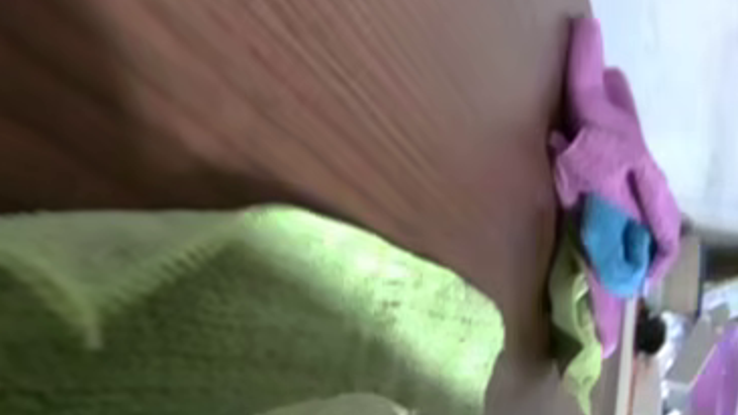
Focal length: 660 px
**The spot at pixel <342, 294> and the spot at pixel <696, 361>: which is further from the camera? Tell me briefly.**
I'd go with the spot at pixel <696, 361>.

**Does the spot at pixel <255, 39> sit beyond the 7.3 cm mark from the camera?**
yep

**Out of the spot at pixel <162, 148> and the spot at pixel <73, 365>, which one is the farther away? Tell me briefly.**
The spot at pixel <162, 148> sits farther back.

**Any idea how far the spot at pixel <696, 361> is from the spot at pixel <162, 148>? Tell me briefly.**
The distance is about 140.4 cm.

**Who is nearer to the camera, the spot at pixel <459, 403> or the spot at pixel <223, 77>? Tell me briefly.**
The spot at pixel <223, 77> is closer to the camera.

**If you measured straight from the spot at pixel <255, 39> to the spot at pixel <223, 77> with a ruler, what would you get? Tell me briefly.**
1.6 cm or so.

